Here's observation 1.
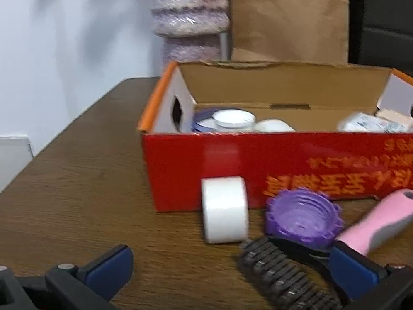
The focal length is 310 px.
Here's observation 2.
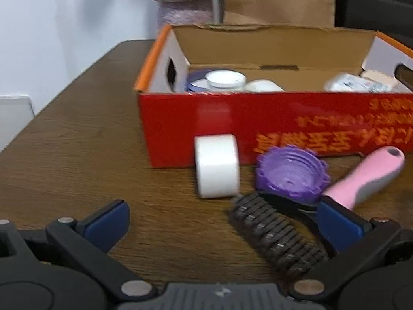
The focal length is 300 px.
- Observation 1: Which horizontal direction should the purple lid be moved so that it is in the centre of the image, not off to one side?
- Left.
